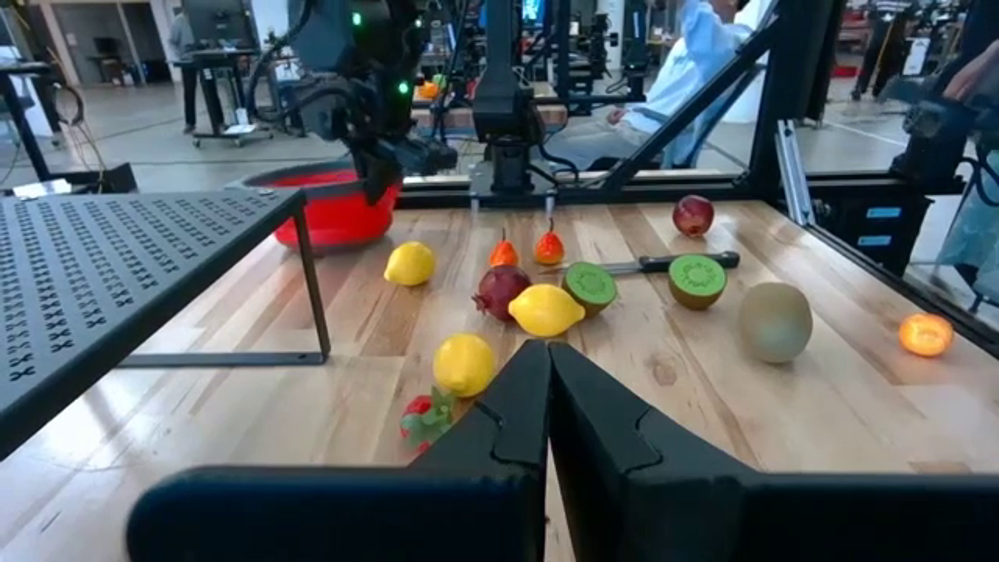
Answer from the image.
* **camera range to the round yellow toy lemon seen at (462, 358):** 13.7 inches
* **fingertips to the small round orange-yellow fruit seen at (924, 330) along approach axis:** 9.7 inches
* **the round yellow toy lemon seen at (462, 358) offset from gripper (L/R):** left: 1.5 inches
